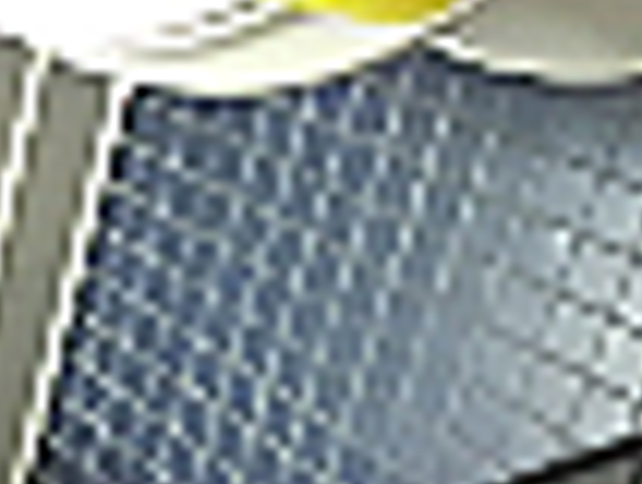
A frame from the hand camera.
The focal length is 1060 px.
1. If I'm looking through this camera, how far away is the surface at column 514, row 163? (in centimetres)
Measured from the camera, the surface at column 514, row 163 is 90.1 cm away.
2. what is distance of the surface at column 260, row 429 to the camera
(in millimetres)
The z-distance from the camera to the surface at column 260, row 429 is 1095 mm.
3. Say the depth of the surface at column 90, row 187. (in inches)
The surface at column 90, row 187 is at a depth of 50.7 in.
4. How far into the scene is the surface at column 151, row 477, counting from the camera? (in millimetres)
Along the camera's viewing axis, the surface at column 151, row 477 is 1208 mm out.
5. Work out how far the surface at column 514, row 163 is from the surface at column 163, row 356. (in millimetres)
The actual distance between the surface at column 514, row 163 and the surface at column 163, row 356 is close to 496 mm.
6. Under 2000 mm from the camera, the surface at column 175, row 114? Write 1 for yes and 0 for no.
1
